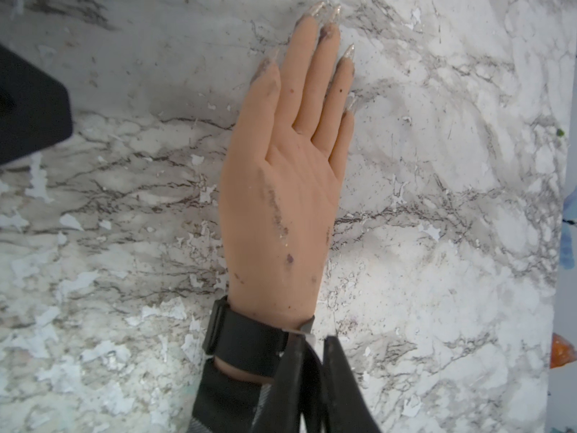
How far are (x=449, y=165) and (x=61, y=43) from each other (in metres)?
0.298

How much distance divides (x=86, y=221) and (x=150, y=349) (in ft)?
0.237

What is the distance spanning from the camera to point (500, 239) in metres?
0.273

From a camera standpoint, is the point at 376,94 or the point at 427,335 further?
the point at 427,335

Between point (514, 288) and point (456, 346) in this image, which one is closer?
point (456, 346)

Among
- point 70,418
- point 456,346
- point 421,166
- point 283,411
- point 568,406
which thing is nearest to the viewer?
point 283,411

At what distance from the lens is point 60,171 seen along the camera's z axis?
127mm

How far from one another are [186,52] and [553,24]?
50.7 cm

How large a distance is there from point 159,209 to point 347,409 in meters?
0.128

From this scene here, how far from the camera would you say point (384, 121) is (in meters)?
0.202

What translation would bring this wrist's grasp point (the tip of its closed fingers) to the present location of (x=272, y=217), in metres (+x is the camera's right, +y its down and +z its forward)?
(-0.015, -0.050, 0.011)

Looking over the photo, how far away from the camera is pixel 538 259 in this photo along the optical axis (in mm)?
310

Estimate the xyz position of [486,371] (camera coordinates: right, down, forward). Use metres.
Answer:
(0.232, 0.168, 0.265)

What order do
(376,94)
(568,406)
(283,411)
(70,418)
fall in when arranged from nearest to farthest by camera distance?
(283,411), (70,418), (376,94), (568,406)

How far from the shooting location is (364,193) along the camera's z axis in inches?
7.70

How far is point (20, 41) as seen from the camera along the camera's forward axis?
4.75 inches

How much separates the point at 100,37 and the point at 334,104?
0.131 meters

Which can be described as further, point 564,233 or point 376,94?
point 564,233

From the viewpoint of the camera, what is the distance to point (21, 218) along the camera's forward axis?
0.122 metres

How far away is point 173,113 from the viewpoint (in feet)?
0.472

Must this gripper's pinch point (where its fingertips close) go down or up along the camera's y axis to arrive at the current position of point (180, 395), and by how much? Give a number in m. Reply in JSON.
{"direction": "down", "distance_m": 0.047}

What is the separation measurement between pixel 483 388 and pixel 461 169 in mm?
237

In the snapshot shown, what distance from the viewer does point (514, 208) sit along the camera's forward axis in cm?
28.5

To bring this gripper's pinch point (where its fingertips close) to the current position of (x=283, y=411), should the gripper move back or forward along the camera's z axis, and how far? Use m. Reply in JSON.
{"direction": "back", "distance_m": 0.032}

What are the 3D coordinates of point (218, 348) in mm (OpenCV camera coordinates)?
(-31, 56, 114)

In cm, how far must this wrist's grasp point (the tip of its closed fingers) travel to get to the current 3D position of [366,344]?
12.8

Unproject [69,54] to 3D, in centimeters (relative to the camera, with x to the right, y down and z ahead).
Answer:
(-10.7, -7.4, 12.7)
